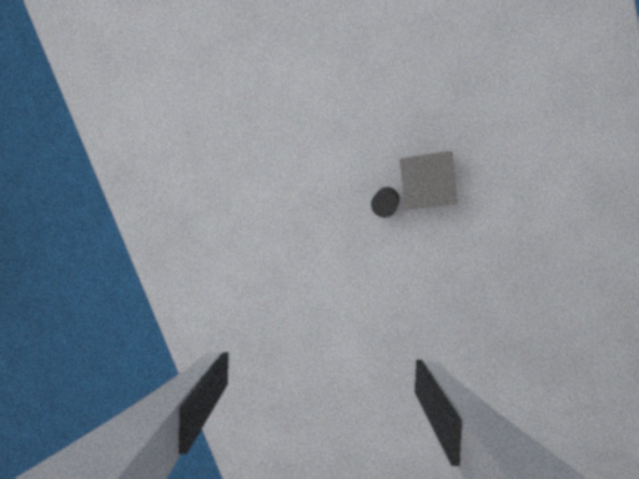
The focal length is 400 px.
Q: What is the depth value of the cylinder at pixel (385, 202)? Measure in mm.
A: 391
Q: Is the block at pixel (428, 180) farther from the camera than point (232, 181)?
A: No
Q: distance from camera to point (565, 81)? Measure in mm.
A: 366
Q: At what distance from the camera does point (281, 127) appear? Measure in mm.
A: 435
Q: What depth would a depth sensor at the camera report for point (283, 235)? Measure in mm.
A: 463
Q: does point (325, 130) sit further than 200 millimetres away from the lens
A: Yes
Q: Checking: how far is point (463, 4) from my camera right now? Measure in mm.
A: 370
